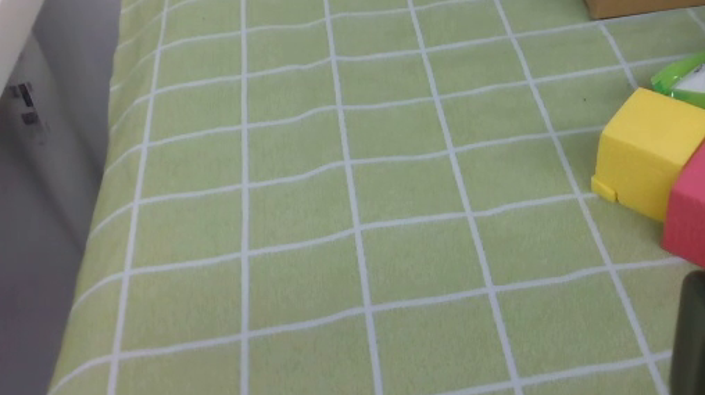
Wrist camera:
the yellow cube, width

3.5cm

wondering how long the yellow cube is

5.0cm

